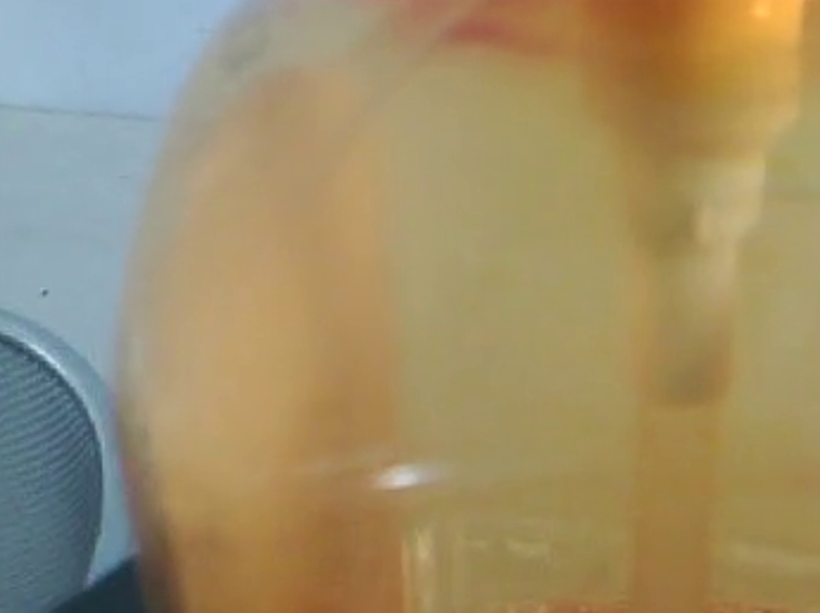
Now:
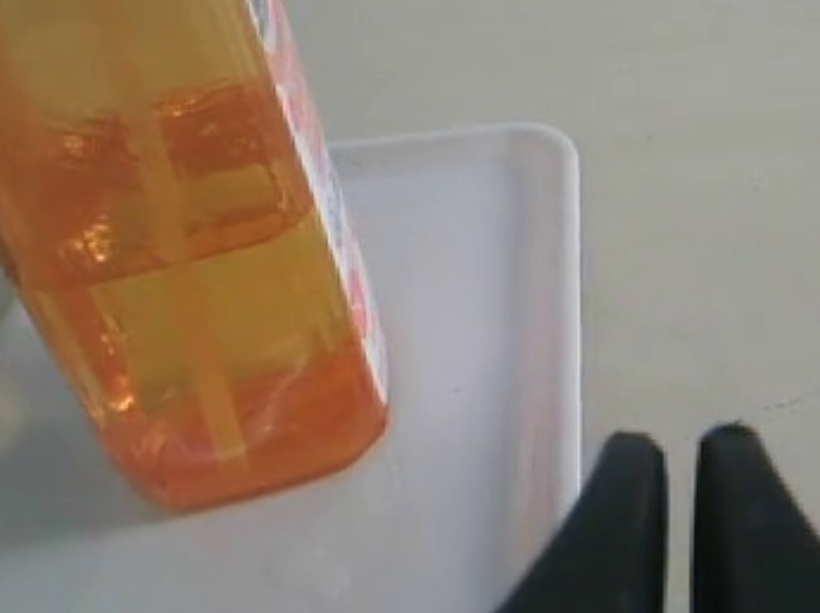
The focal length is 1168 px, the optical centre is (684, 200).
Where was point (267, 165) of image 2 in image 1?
out of view
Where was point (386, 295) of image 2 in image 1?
out of view
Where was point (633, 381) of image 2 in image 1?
out of view
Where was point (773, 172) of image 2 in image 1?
out of view
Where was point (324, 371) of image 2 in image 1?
out of view
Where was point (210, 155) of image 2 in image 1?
out of view
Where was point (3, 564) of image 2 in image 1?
out of view
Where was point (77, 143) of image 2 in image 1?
out of view
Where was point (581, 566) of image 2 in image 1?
on the gripper
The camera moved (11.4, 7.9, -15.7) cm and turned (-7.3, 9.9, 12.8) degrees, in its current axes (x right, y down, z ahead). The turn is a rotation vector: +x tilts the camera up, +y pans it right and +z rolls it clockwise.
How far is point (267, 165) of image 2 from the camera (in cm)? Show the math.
In image 1: out of view, so can't triangulate
Estimated depth ≈ 28.3 cm
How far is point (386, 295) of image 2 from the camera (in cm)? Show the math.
In image 1: out of view, so can't triangulate
Estimated depth ≈ 40.8 cm
